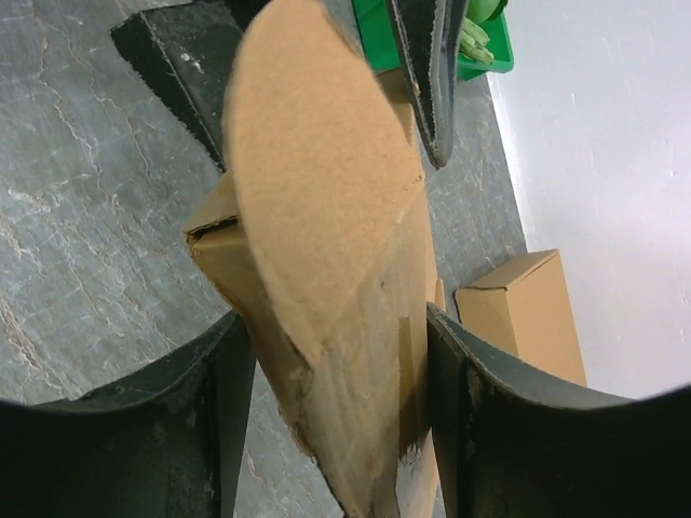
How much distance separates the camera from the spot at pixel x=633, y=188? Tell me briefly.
The spot at pixel x=633, y=188 has a depth from the camera of 58.1cm.
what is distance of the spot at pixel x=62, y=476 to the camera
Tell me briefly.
In camera coordinates, the spot at pixel x=62, y=476 has a depth of 4.8cm.
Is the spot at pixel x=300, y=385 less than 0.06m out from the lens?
nope
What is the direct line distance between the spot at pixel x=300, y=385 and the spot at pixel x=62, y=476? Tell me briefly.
The distance separating the spot at pixel x=300, y=385 and the spot at pixel x=62, y=476 is roughly 4.8cm.
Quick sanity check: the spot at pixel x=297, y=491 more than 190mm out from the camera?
yep
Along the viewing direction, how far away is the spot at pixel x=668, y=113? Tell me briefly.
The distance between the lens and the spot at pixel x=668, y=113 is 53.4cm.
